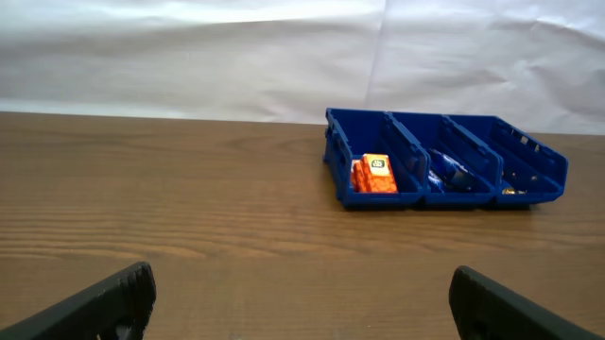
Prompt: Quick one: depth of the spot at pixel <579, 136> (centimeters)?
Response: 69.1

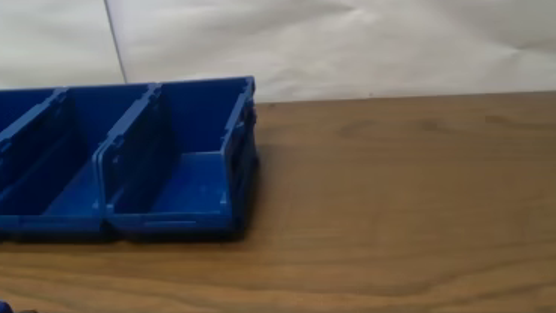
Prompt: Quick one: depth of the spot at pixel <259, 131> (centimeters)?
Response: 55.6

